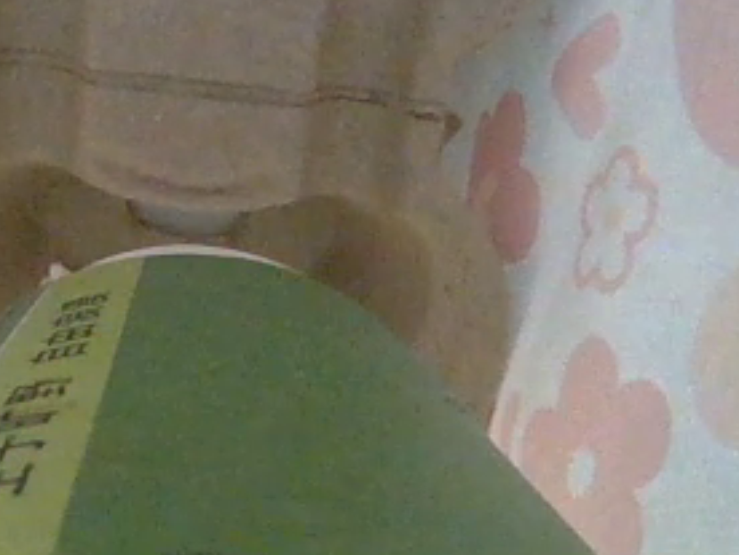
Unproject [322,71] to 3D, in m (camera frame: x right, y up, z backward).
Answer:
(-0.008, 0.030, -0.162)

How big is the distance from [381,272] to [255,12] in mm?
45

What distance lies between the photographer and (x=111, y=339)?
4.02 inches

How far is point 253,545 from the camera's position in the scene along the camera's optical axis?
64mm

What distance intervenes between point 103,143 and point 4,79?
1.7 cm

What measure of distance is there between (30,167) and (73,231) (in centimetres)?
1.2

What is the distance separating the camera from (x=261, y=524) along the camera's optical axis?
67 mm

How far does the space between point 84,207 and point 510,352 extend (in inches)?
2.93

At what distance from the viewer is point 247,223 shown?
0.538 feet

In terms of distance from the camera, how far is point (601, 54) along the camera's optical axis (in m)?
0.180

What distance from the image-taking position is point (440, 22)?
0.166m

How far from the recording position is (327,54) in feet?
0.529

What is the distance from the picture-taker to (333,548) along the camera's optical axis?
0.216 feet

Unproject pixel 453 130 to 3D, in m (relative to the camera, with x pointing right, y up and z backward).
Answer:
(0.012, 0.023, -0.174)

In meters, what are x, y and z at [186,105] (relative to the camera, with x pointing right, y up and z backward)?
(-0.027, 0.025, -0.157)

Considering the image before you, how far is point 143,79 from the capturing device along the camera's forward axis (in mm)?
155
